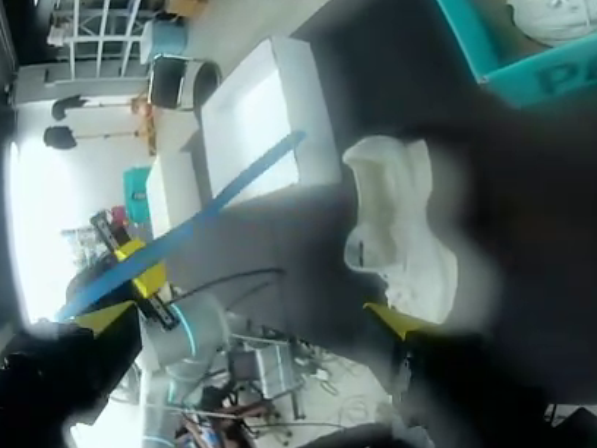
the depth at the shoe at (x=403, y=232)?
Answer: 36.6 cm.
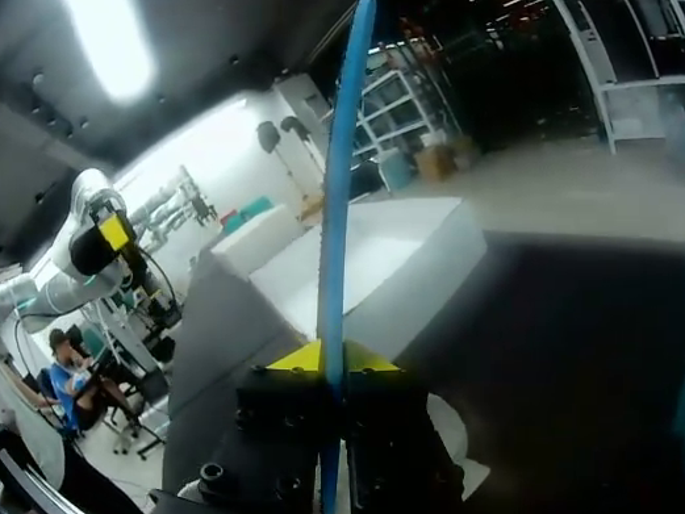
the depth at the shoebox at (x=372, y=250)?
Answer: 60.4 cm.
